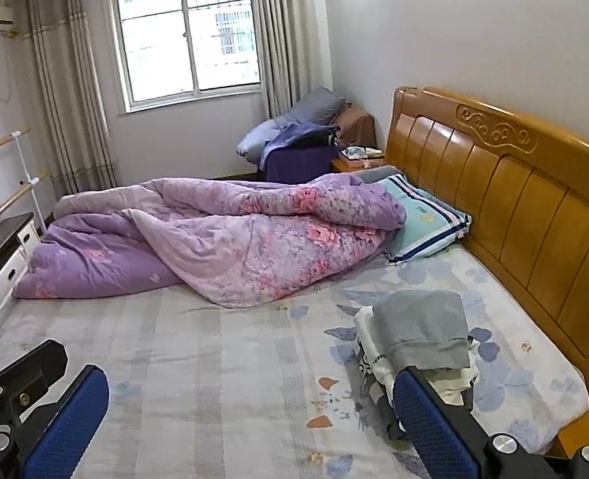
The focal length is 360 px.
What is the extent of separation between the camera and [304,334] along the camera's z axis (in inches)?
39.86

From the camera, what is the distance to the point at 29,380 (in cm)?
9.8

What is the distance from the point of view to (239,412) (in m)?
0.776

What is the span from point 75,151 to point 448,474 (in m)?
3.814

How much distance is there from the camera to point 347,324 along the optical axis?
104.6 cm

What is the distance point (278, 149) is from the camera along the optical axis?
247.9cm

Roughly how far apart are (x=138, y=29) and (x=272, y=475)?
3712 mm

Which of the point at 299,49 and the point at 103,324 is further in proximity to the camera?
the point at 299,49

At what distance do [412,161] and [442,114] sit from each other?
34.3 centimetres

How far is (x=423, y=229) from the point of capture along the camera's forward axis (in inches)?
54.04

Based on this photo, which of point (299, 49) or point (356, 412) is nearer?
point (356, 412)

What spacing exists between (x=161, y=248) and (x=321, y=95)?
2.298 meters

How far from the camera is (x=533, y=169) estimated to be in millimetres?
978

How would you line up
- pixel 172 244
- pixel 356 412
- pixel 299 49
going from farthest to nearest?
pixel 299 49 > pixel 172 244 > pixel 356 412

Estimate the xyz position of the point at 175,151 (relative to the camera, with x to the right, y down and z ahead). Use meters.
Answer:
(-1.154, -0.889, 3.301)

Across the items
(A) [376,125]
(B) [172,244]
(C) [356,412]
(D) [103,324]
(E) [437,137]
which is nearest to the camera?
(C) [356,412]

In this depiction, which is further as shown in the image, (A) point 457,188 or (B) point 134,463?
(A) point 457,188

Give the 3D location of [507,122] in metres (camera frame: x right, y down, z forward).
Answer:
(0.789, -0.434, 1.074)

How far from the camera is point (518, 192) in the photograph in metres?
1.047

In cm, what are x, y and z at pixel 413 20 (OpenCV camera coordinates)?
(70.9, -123.6, 164.4)

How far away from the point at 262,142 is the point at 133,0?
2062 millimetres

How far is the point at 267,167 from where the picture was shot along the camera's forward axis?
2.526 m
